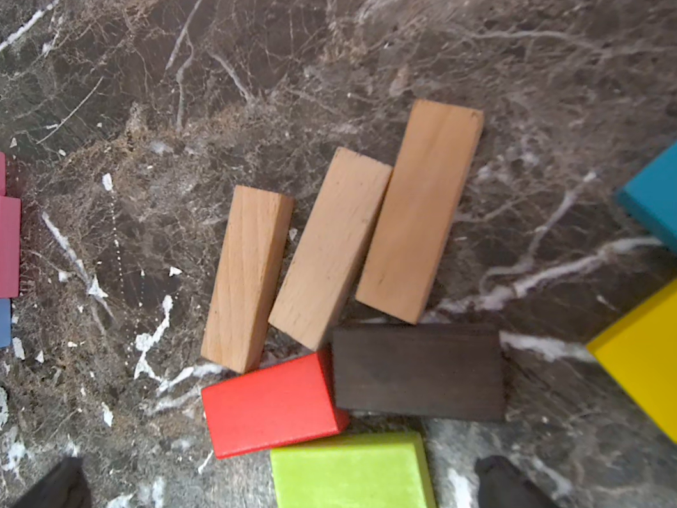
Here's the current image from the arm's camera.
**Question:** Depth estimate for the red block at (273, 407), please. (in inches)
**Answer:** 7.1in

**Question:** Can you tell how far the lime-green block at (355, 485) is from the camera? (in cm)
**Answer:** 16.3cm

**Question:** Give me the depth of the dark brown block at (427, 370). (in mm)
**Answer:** 154mm

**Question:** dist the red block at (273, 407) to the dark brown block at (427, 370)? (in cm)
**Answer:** 6.5cm

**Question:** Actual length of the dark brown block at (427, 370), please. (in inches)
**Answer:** 2.3in

